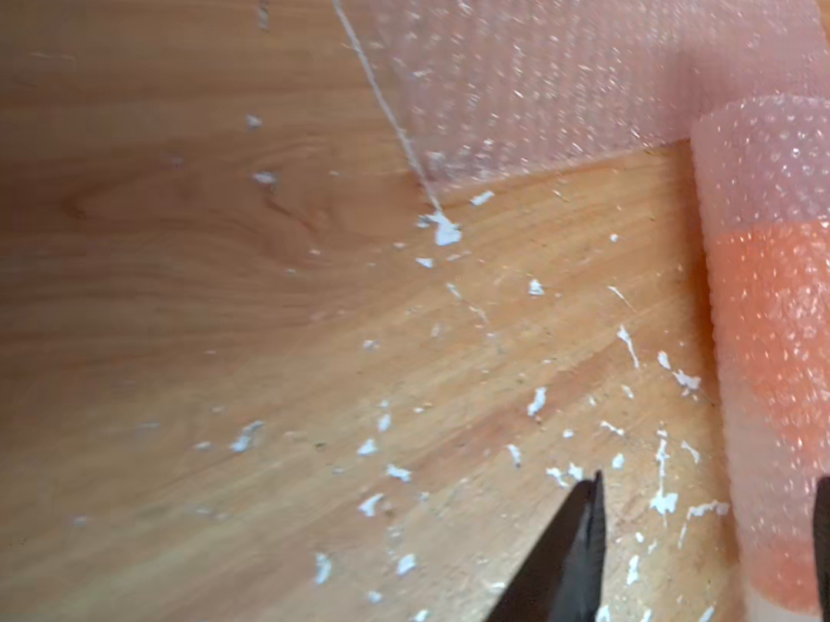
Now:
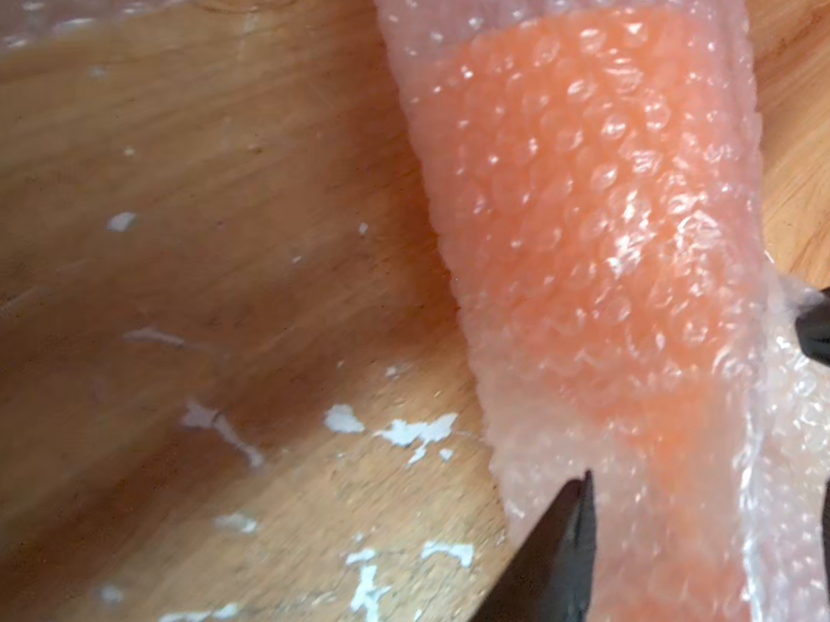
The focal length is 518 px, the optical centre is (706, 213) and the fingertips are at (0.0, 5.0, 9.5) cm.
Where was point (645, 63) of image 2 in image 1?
[829, 241]
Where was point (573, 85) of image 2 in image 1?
[795, 248]
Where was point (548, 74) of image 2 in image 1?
[785, 242]
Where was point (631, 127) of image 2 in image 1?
[819, 270]
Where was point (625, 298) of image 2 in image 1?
[807, 349]
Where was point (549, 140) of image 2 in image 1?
[781, 271]
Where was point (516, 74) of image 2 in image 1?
[771, 240]
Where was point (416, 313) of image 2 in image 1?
[693, 318]
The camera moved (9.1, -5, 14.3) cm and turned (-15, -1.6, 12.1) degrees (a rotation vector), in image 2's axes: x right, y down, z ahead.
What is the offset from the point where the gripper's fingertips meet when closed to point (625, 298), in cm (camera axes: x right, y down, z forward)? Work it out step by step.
In image 1: (807, 349)
Lens distortion: small
With the camera's turn undone = (807, 349) rotated by (15, 1.6, -12.1) degrees = (831, 187)
Disparity in x = 831 − 625 = 206 px
Pixels from centre = 831 − 706 = 125 px
Depth = (focal length × move right − pixels from centre × move ahead) ÷ disparity = (518 × 9.1 − 125 × 14.3) ÷ 206 = (4713.8 − 1787.5) ÷ 206 = 2926.3 ÷ 206 = 14.2 cm
Right of the camera = (x − centre x) × depth ÷ focal length = (625 − 706) × 14.2 ÷ 518 = -2.2 cm
Down from the camera = (y − centre y) × depth ÷ focal length = (298 − 213) × 14.2 ÷ 518 = 2.3 cm
Offset = (right, down, depth) − fingertips = (-2.2, 2.3, 14.2) − (0.0, 5.0, 9.5) = (-2.2, -2.7, 4.7) cm
If I closed now, would that point be between the fingertips? no
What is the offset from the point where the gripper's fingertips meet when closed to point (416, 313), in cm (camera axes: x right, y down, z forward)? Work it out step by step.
In image 1: (693, 318)
Lens distortion: small
With the camera's turn undone = (693, 318) rotated by (15, 1.6, -12.1) degrees = (715, 181)
Disparity in x = 715 − 416 = 299 px
Pixels from centre = 715 − 706 = 9 px
Depth = (focal length × move right − pixels from centre × move ahead) ÷ disparity = (518 × 9.1 − 9 × 14.3) ÷ 299 = (4713.8 − 128.7) ÷ 299 = 4585.1 ÷ 299 = 15.3 cm
Right of the camera ≈ -8.6 cm
Down from the camera ≈ 2.8 cm
Offset = (right, down, depth) − fingertips = (-8.6, 2.8, 15.3) − (0.0, 5.0, 9.5) = (-8.6, -2.2, 5.8) cm
If I closed now, would that point be between the fingertips? no
